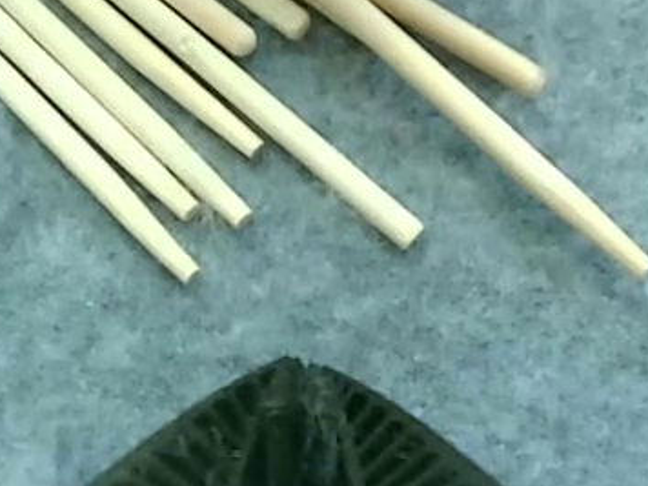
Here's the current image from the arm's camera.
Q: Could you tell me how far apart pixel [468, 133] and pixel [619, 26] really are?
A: The distance from pixel [468, 133] to pixel [619, 26] is 3.4cm.
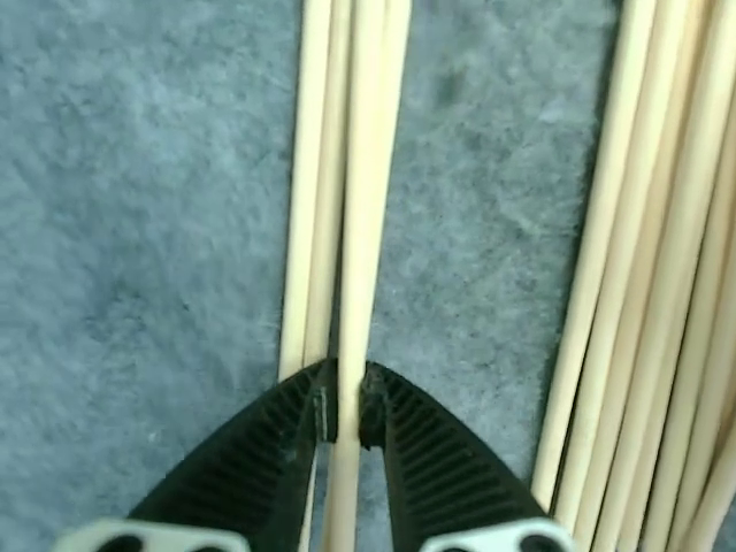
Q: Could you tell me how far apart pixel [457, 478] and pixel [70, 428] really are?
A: The distance from pixel [457, 478] to pixel [70, 428] is 10.9cm.
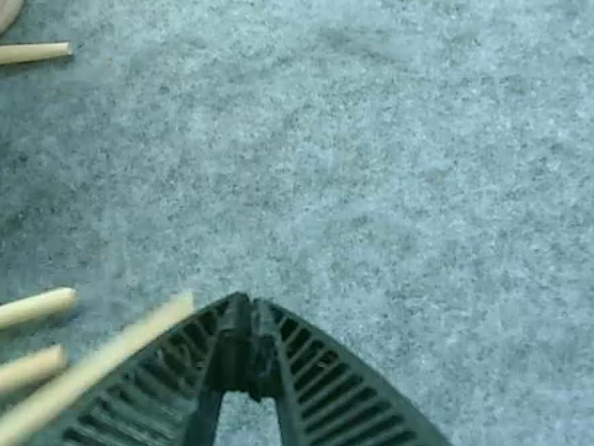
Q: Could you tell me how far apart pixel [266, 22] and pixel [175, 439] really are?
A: The distance from pixel [266, 22] to pixel [175, 439] is 14.5cm.
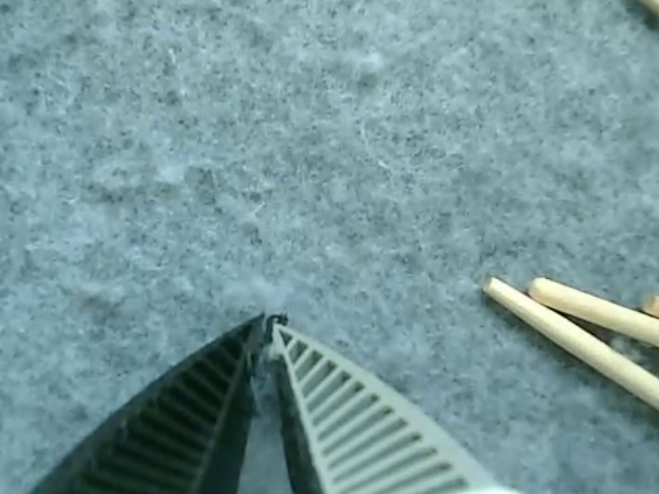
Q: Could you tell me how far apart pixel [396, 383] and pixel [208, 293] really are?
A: The distance from pixel [396, 383] to pixel [208, 293] is 4.6cm.
